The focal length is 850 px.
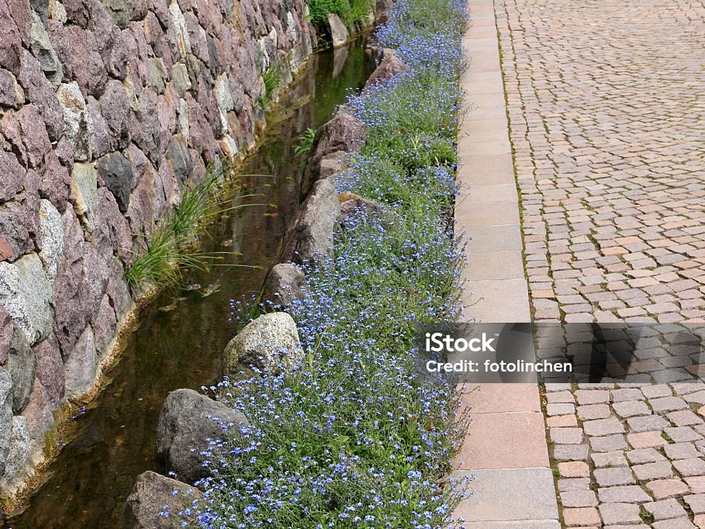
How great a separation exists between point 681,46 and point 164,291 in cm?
782

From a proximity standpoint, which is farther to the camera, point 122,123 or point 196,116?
point 196,116

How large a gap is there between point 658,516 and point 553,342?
150 centimetres

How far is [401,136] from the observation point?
7.85 meters

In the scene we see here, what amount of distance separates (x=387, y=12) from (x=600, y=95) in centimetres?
560

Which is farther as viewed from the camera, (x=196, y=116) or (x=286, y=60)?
(x=286, y=60)

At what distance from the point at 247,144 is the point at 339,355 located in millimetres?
5331

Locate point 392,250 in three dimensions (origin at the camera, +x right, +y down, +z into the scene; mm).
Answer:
(279, -94, 5862)

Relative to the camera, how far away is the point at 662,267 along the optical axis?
18.9 ft

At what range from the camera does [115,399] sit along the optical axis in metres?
5.33

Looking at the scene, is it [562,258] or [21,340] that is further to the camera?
[562,258]

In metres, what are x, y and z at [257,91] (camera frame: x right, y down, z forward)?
(-1.16, -2.09, 10.22)

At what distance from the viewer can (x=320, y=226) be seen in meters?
5.90

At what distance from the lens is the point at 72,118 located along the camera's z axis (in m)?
5.54

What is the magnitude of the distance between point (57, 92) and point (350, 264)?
2.21 meters

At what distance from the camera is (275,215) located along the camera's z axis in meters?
7.82

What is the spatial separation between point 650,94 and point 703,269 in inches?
168

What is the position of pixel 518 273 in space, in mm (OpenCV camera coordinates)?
(1147, 62, 5870)

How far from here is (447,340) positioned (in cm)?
508

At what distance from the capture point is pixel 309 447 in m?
3.98

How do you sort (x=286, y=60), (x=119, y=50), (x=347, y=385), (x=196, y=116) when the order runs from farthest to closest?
(x=286, y=60), (x=196, y=116), (x=119, y=50), (x=347, y=385)

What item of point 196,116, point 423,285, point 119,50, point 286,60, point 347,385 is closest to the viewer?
point 347,385

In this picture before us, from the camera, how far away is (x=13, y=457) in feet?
14.5
